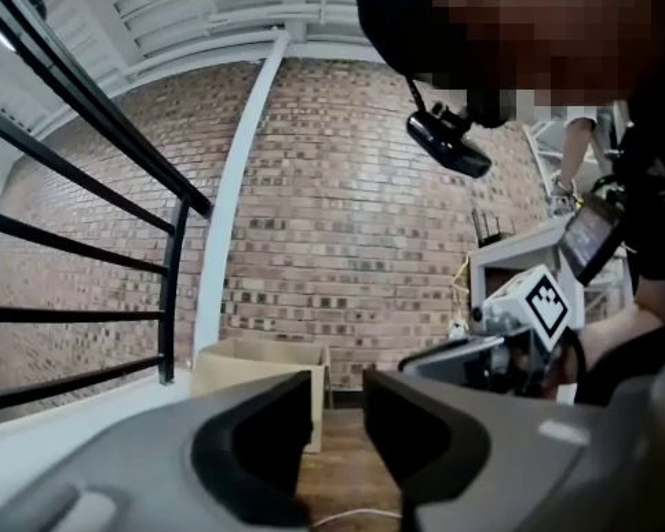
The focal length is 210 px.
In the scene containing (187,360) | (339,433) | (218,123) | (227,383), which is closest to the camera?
(227,383)

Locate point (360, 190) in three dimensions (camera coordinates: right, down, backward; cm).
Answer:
(14.1, -38.4, -102.2)

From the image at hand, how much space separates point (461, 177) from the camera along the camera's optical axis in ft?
3.564

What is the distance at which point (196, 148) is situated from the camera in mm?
1027

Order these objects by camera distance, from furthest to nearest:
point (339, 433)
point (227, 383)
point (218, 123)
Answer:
point (218, 123) → point (339, 433) → point (227, 383)

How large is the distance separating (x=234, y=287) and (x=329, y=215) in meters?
0.565

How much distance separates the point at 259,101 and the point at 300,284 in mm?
1033

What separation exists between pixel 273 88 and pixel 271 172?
28.94 inches

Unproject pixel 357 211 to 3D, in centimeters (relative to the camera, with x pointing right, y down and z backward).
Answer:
(12.3, -26.9, -100.0)

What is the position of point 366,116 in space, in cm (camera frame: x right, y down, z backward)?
(21.6, -92.7, -112.3)

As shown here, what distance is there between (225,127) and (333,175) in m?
0.776

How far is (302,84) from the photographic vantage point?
115.5 cm

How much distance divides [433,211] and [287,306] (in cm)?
88.4

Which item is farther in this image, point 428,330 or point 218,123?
point 218,123

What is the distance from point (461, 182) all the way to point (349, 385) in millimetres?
1265

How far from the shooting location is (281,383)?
0.083 m

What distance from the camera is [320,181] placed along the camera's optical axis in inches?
40.12

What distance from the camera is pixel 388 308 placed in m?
0.924

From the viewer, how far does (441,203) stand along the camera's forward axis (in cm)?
104.1

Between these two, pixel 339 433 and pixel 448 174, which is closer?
pixel 339 433

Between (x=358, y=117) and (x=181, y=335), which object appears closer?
(x=181, y=335)

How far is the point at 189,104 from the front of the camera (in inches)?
43.16

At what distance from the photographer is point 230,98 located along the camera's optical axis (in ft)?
3.645
